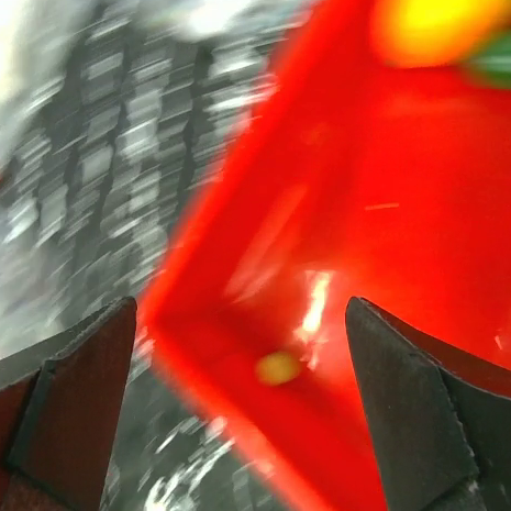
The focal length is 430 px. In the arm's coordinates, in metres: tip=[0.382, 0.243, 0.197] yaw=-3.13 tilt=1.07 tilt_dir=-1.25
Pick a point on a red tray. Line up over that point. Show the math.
Red tray: pixel (424, 192)
Spot straight below the gripper: (364, 303)
Offset right in the image ≈ 0.045 m
Offset up in the image ≈ 0.073 m
Image right, in the arm's axes = (cos(yaw), sin(yaw)) = (cos(-3.13), sin(-3.13)) = (-1.000, -0.012)
Image up, in the arm's axes = (-sin(yaw), cos(yaw)) = (0.012, -1.000)
Move = offset right × image right + offset up × image up = 0.045 × (-1.000, -0.012) + 0.073 × (0.012, -1.000) = (-0.044, -0.074) m
Target = tip + move = (0.382, 0.243) + (-0.044, -0.074) = (0.338, 0.169) m
Distance to move = √((-0.044)² + (-0.074)²) = 0.086 m
Lined up before the move (within 0.02 m)? 0.086 ≥ 0.02, so no
